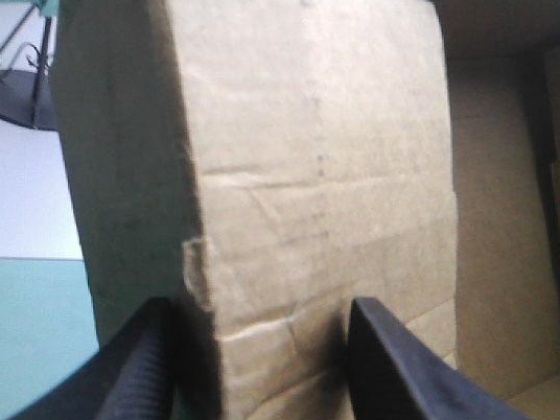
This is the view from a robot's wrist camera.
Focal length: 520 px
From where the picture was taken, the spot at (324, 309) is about 12.2 cm away.
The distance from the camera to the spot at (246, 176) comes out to 10.5 cm.
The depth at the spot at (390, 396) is 8.9 cm.
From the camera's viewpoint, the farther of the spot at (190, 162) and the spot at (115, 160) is the spot at (115, 160).
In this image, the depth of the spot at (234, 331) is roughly 10.2 cm.
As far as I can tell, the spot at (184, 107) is 9.4 cm from the camera.
